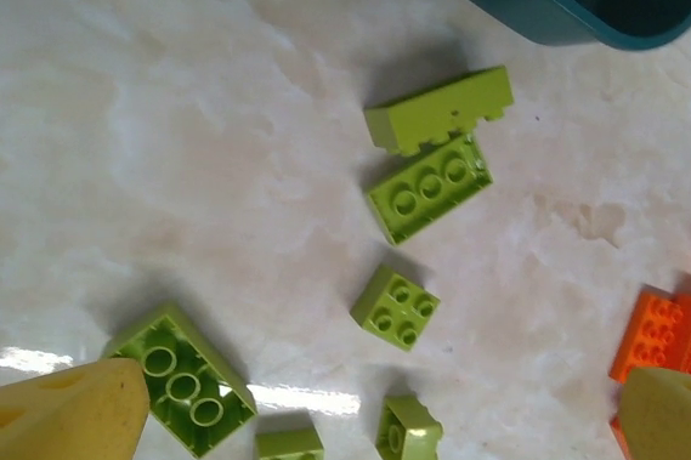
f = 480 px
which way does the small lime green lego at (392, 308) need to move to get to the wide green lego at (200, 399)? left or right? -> left
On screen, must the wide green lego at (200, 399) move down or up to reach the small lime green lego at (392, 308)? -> up
